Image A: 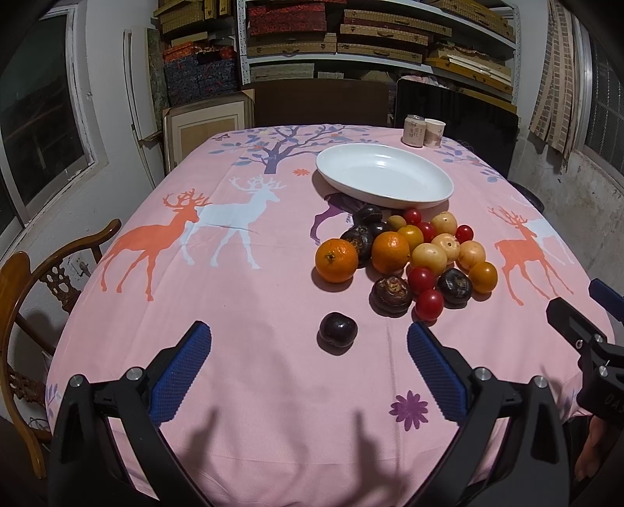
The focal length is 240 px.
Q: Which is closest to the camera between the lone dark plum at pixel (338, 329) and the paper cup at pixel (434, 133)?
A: lone dark plum
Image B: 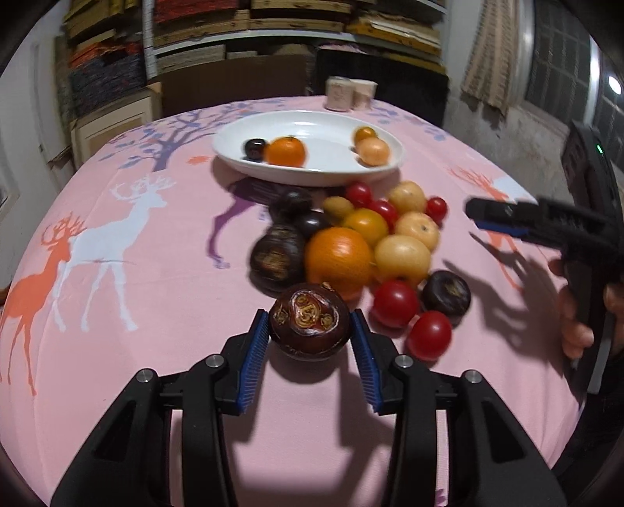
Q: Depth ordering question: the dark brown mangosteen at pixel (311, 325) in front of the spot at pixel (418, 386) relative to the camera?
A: no
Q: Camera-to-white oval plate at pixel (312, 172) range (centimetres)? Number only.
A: 20.3
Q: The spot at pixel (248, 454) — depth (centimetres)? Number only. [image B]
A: 9.0
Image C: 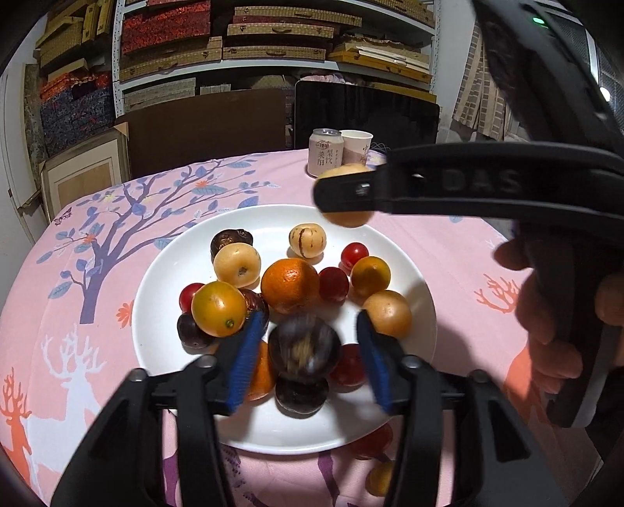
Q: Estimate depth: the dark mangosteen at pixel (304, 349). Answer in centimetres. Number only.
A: 12.5
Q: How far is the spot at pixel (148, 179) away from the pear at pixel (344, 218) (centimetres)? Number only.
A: 48.8
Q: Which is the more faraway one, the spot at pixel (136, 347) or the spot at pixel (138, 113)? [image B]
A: spot at pixel (138, 113)
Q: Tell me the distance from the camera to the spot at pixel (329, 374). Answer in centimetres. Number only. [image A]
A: 18.1
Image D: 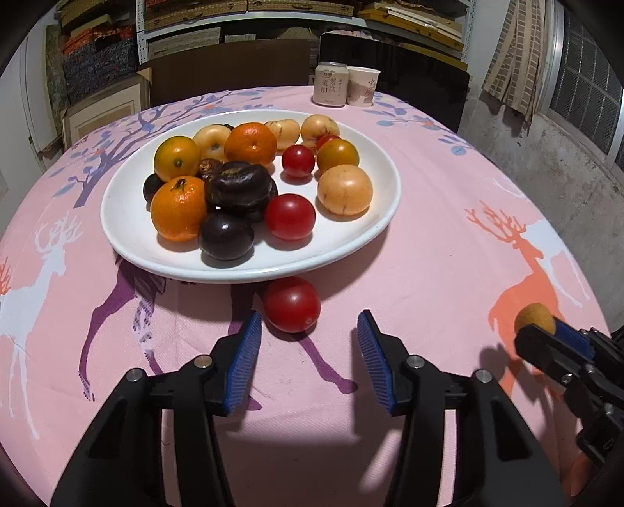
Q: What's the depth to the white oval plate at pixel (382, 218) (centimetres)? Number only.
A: 13.7
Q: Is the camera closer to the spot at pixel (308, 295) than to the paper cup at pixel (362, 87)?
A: yes
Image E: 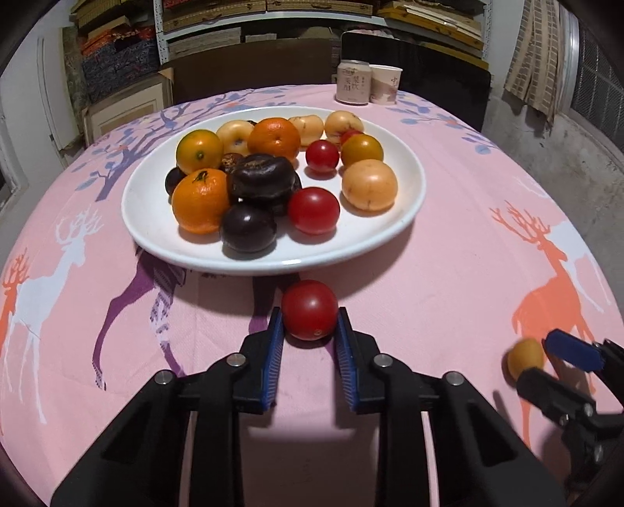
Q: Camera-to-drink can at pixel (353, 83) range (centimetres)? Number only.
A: 34.8
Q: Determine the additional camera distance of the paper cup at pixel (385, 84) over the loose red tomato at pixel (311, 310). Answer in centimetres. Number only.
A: 25.1
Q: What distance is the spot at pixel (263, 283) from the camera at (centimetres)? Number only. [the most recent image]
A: 13.9
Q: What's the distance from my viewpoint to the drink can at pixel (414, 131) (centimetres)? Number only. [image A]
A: 56.5
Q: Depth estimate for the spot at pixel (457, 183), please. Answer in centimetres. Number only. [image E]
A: 21.9
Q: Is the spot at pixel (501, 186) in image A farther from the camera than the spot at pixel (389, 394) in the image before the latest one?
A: yes
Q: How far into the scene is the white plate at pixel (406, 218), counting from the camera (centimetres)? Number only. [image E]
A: 12.5
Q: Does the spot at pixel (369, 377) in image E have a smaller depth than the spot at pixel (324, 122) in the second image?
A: yes
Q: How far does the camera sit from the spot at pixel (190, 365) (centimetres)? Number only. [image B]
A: 12.2
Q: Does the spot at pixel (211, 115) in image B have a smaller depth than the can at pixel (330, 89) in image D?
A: no
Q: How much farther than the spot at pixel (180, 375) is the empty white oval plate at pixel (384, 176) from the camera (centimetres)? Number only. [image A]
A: 35.5
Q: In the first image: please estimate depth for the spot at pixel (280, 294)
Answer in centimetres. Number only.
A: 24.2
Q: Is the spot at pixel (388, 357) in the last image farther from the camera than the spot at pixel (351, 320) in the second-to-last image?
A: no
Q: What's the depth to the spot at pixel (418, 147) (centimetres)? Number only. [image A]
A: 59.6
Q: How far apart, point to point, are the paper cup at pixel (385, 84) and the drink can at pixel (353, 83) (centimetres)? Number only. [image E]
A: 7.0
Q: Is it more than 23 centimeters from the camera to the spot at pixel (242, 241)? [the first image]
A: yes
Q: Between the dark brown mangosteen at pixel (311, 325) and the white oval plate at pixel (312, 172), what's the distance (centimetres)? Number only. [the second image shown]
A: 14.4
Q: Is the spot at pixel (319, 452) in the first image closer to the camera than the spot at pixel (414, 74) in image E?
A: yes
